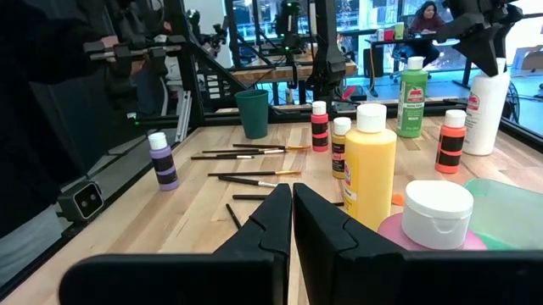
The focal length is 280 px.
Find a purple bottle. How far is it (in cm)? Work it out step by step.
Location: (161, 151)
Edges: (156, 133), (170, 190)
Span in pixels = sqrt((170 - 156)**2 + (190 - 133)**2) = 59 px
Actual span ~ 10.2 cm
Distance from the camera = focal length * actual span / span in pixels = 280 * 10.2 / 59 = 48.4 cm
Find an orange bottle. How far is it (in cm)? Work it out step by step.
Location: (453, 128)
Edges: (446, 173), (457, 110)
Span in pixels = sqrt((457 - 446)**2 + (173 - 110)**2) = 64 px
Actual span ~ 10.3 cm
Distance from the camera = focal length * actual span / span in pixels = 280 * 10.3 / 64 = 45.1 cm
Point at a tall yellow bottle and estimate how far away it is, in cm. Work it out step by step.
Location: (370, 140)
Edges: (344, 165), (393, 169)
Span in pixels = sqrt((393 - 344)**2 + (169 - 165)**2) = 49 px
Actual span ~ 4.7 cm
Distance from the camera = focal length * actual span / span in pixels = 280 * 4.7 / 49 = 26.9 cm
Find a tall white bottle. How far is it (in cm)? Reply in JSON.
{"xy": [489, 87], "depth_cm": 44.5}
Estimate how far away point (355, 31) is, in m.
3.656
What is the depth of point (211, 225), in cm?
38.3
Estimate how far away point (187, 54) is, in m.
0.722
